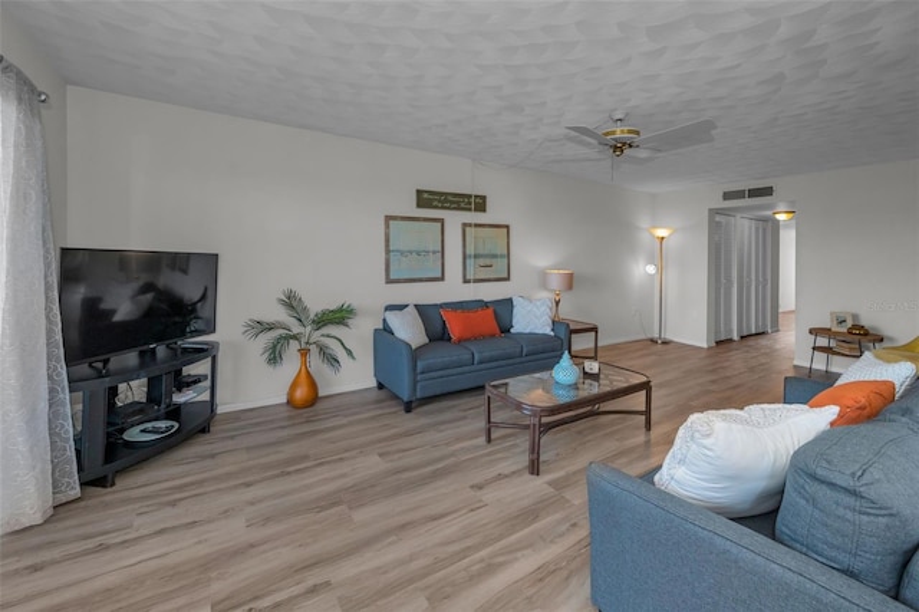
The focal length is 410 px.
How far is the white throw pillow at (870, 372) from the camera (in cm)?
173.0
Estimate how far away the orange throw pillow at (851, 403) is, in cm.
145.6
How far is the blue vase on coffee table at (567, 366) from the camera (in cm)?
302.7
